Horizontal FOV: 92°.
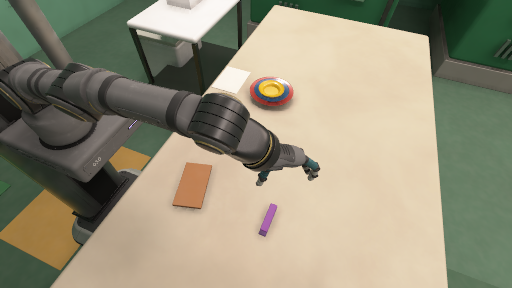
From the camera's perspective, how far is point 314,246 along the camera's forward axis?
628 mm

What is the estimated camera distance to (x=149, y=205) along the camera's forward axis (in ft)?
2.236

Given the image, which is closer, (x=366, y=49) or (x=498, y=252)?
(x=366, y=49)

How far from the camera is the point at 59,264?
1.261 meters

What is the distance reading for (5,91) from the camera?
538 mm

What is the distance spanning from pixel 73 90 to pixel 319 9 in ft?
7.446

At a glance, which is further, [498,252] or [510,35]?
[510,35]

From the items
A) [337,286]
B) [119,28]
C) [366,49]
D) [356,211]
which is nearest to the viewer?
[337,286]

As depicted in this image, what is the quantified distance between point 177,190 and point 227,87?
0.470 meters

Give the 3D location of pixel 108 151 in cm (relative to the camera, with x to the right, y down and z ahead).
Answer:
(-43.3, 2.2, 73.0)

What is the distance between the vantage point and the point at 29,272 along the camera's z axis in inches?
48.71

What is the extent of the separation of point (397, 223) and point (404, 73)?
720 millimetres

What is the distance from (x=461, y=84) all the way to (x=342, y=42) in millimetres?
1797

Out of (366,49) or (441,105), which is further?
(441,105)

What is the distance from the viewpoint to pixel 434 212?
694mm

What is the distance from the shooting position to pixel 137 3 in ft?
10.122

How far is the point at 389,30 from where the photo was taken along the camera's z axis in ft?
4.319

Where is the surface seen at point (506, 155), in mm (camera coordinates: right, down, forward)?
(1803, 83, 1789)

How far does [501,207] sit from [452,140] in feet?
1.744

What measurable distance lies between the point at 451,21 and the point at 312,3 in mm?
1404

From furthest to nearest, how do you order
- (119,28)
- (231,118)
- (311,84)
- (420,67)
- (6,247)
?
(119,28) > (6,247) > (420,67) > (311,84) > (231,118)

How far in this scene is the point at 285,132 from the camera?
2.815 feet

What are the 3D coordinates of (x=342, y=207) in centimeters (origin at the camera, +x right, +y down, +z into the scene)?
(24.2, 17.8, 69.5)
